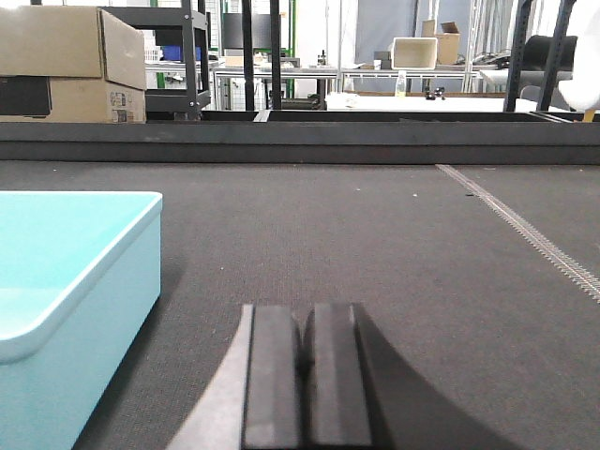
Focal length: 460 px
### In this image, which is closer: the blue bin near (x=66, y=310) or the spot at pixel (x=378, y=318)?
The blue bin near (x=66, y=310)

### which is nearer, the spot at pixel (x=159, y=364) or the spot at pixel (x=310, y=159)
The spot at pixel (x=159, y=364)

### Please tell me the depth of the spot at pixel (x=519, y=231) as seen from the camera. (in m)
0.606 metres

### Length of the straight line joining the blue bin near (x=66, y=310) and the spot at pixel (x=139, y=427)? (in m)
0.098 metres

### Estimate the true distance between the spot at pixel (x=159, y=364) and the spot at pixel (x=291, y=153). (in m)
0.615 metres

